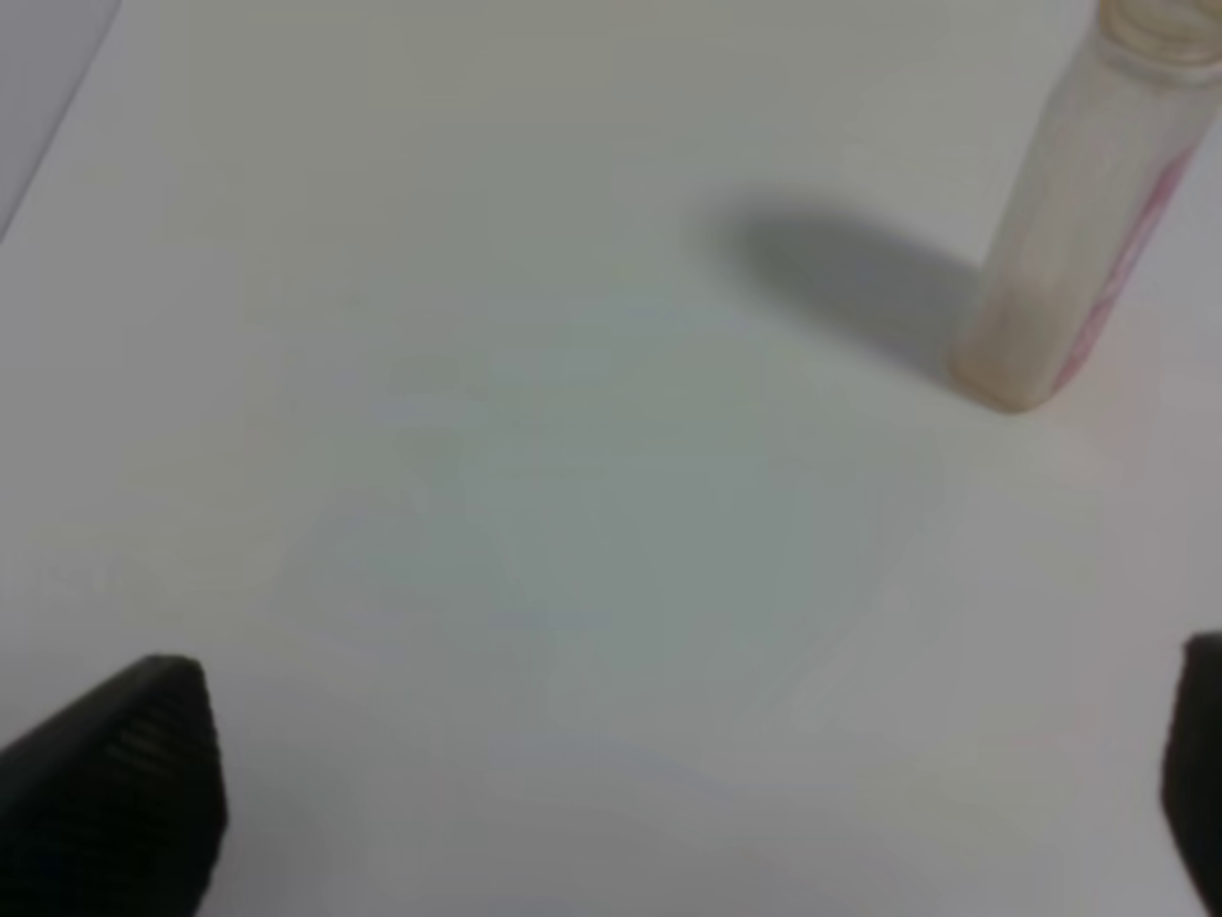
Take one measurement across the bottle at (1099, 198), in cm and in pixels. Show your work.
Real size ≈ 4.1 cm
Edges: (1026, 160), (1155, 227)
Size in pixels = √((1155 - 1026)² + (227 - 160)²) = 145 px
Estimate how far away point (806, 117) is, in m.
0.492
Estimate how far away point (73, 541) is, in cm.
35.2
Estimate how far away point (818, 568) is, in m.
0.356
